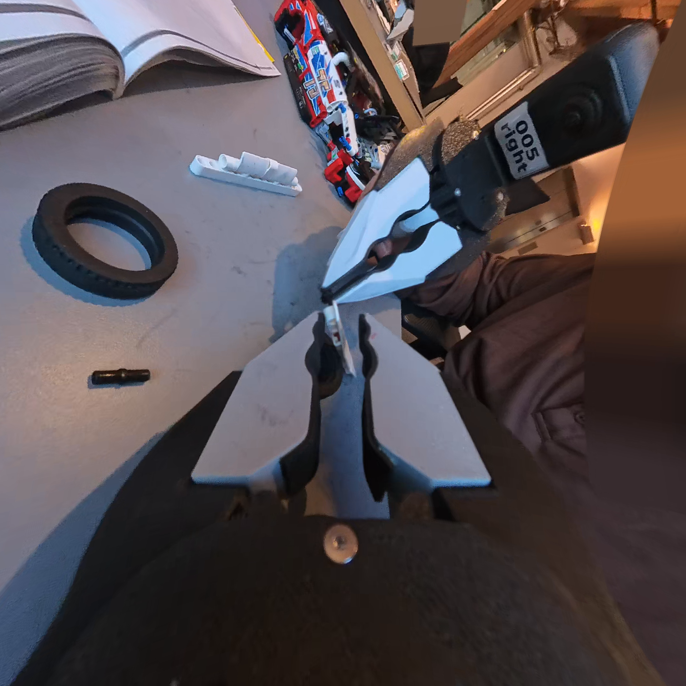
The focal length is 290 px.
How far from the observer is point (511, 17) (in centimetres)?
271.9

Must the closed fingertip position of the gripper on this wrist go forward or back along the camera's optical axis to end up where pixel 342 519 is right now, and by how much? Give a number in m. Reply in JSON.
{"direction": "back", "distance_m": 0.099}

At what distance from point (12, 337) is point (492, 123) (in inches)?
10.53

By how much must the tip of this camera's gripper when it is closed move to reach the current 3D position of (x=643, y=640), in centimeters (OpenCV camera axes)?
(18.7, 20.0, 2.7)

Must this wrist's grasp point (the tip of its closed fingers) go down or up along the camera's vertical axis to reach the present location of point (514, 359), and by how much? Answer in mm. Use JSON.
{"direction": "down", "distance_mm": 33}

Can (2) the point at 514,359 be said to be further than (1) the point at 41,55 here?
Yes

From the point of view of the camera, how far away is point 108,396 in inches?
3.96

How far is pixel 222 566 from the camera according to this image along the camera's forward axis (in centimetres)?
4.7

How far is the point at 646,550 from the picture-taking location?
0.654ft

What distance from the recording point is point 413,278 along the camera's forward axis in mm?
179

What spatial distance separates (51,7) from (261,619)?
180 mm

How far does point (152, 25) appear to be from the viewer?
0.470 ft

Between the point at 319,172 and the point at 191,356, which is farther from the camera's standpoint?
the point at 319,172

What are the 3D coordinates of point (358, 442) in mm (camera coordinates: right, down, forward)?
(11, 69, 199)

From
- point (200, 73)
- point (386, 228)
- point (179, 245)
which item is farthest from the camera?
point (200, 73)

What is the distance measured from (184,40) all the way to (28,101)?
10.1 centimetres

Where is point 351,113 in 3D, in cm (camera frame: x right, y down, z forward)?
(0.9, -25.9, 32.5)

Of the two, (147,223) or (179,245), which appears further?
(179,245)

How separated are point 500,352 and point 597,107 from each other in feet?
0.786

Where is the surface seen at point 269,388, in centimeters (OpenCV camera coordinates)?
(-2.2, 1.4, 8.8)

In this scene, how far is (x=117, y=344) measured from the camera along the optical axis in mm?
108

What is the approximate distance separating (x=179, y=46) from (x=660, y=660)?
444mm

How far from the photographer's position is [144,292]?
117 millimetres

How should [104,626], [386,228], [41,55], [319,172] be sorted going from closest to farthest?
[104,626] < [41,55] < [386,228] < [319,172]

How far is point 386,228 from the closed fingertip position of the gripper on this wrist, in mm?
61

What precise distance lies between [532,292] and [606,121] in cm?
26.5

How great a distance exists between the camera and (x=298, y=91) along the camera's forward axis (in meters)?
0.328
